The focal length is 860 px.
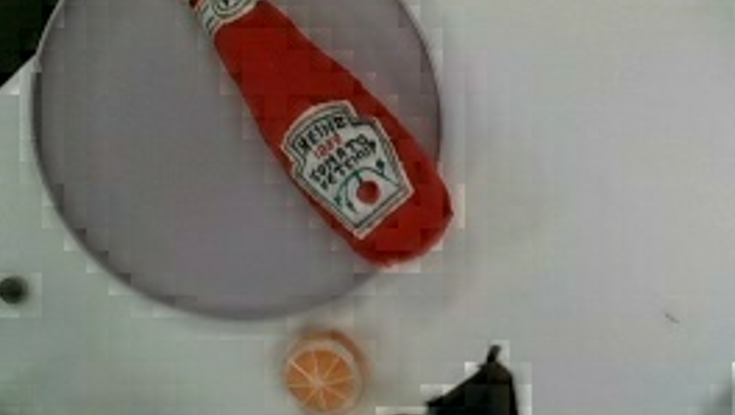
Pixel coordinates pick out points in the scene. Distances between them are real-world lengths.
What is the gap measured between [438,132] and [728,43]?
191 millimetres

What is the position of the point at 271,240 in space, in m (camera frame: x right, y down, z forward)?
(-0.059, 0.021, 0.541)

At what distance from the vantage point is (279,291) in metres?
0.542

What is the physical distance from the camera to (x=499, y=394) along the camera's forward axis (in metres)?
0.140

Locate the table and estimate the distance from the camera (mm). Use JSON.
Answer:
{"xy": [728, 154], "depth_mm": 522}

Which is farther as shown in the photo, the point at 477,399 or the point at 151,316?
the point at 151,316

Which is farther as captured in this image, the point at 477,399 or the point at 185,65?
the point at 185,65

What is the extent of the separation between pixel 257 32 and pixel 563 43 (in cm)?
18.6

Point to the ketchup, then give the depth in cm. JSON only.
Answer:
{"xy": [318, 149], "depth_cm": 48.1}

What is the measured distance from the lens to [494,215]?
0.530 meters

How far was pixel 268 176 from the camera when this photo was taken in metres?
0.536

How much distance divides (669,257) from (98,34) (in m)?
0.368

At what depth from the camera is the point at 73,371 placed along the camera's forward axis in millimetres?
551

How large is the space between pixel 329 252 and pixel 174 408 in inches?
5.32

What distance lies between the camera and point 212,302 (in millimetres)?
542

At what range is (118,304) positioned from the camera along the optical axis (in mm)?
548

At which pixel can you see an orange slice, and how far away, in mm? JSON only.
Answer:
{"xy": [324, 374], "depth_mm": 528}

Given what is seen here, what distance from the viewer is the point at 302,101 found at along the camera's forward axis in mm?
485

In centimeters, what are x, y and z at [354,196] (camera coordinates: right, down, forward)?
(-0.7, -0.6, 47.6)

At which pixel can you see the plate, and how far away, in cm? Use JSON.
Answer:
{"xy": [115, 154], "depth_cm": 53.8}

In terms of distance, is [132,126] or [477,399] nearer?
[477,399]
